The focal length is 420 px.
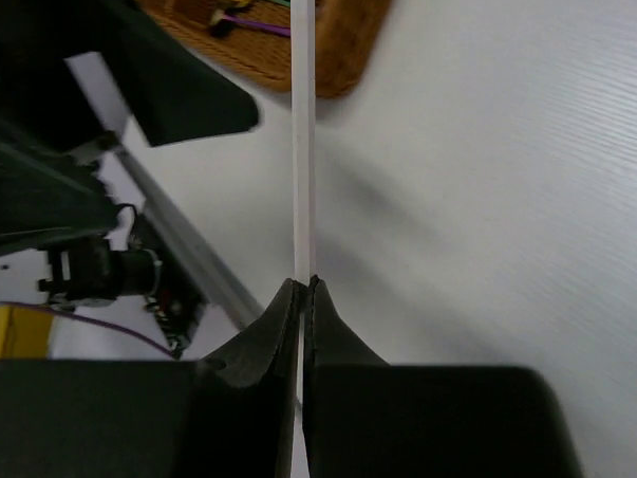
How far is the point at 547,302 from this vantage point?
9.88 inches

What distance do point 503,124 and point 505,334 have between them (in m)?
0.140

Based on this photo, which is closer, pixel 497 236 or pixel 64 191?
pixel 64 191

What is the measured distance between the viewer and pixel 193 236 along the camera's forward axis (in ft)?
1.784

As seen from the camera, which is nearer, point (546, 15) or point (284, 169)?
point (546, 15)

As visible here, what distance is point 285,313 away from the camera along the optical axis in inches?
4.14

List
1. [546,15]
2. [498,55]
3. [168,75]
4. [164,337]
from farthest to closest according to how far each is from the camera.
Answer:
[164,337] > [498,55] > [546,15] > [168,75]

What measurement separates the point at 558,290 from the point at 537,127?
10.3 centimetres

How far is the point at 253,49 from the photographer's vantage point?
1.499ft

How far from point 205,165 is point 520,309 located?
0.406 meters

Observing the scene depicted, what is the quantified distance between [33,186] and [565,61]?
11.18 inches

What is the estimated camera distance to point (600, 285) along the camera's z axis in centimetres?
23.3

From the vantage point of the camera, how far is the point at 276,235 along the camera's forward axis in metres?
0.429

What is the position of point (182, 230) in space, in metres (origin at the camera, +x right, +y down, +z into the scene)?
(-0.185, -0.012, 0.564)

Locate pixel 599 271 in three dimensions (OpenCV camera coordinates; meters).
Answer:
(0.162, 0.019, 0.233)

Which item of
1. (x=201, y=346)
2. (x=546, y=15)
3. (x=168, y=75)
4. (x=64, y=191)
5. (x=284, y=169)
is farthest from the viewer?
(x=201, y=346)

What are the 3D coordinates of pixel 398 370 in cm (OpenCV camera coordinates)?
(0.6, 1.1, 3.3)

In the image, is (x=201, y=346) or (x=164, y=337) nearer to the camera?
(x=201, y=346)

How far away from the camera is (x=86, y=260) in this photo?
0.484 metres

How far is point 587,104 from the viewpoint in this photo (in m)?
0.240

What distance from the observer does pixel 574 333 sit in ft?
0.789

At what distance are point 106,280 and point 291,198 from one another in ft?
0.842

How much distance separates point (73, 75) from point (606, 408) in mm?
332
